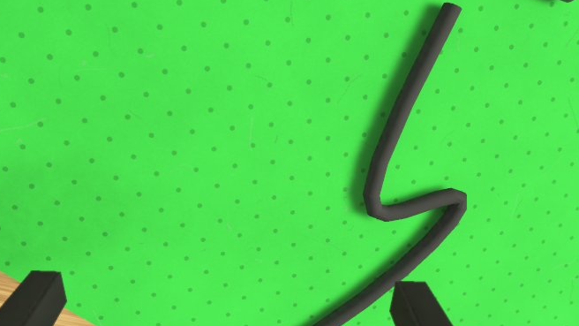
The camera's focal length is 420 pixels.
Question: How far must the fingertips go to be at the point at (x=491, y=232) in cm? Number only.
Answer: 14.4

